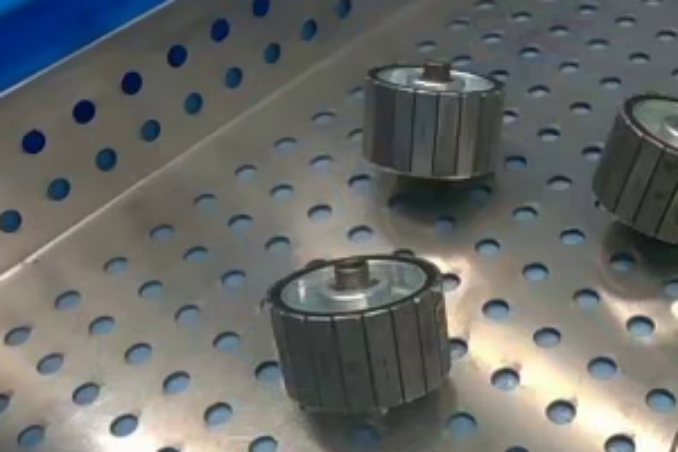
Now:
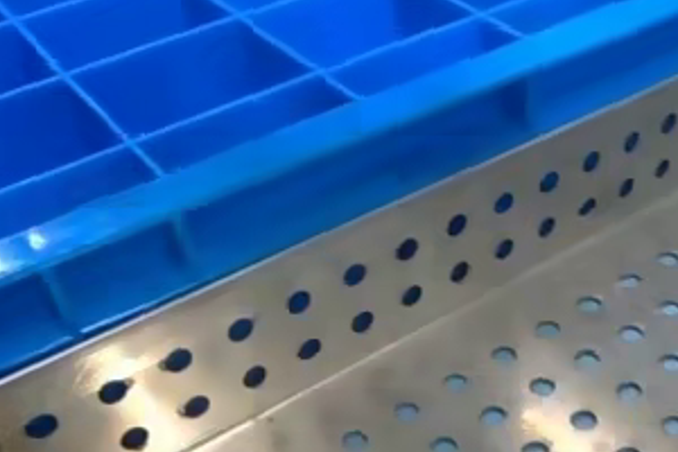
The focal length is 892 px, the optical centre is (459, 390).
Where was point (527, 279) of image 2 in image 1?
[266, 105]
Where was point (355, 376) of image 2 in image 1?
[115, 213]
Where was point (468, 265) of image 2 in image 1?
[200, 96]
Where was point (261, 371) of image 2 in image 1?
[15, 215]
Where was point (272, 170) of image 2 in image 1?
out of view
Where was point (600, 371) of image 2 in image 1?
[333, 171]
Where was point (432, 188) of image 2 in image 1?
[140, 20]
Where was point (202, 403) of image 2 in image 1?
out of view
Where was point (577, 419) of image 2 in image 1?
[316, 214]
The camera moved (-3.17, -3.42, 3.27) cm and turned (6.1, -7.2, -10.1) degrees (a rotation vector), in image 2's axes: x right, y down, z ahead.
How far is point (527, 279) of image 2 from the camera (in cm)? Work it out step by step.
Match in image 1: (266, 105)
Lens distortion: small
With the camera's turn undone = (266, 105) rotated by (-6.1, 7.2, 10.1) degrees = (426, 192)
Disparity in x = 426 - 527 = -101 px
Pixels from centre = 426 - 459 = -33 px
Depth = (focal length * move right - pixels from centre * move ahead) / disparity = (892 * (-3.17) - (-33) * 3.27) / (-101) = (-2827.64 - (-107.91)) / (-101) = -2719.73 / (-101) = 26.9 cm
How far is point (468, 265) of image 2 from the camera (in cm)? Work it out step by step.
Match in image 1: (200, 96)
Lens distortion: small
With the camera's turn undone = (200, 96) rotated by (-6.1, 7.2, 10.1) degrees = (367, 175)
Disparity in x = 367 - 468 = -101 px
Pixels from centre = 367 - 459 = -92 px
Depth = (focal length * move right - pixels from centre * move ahead) / disparity = (892 * (-3.17) - (-92) * 3.27) / (-101) = (-2827.64 - (-300.84)) / (-101) = -2526.8 / (-101) = 25.0 cm
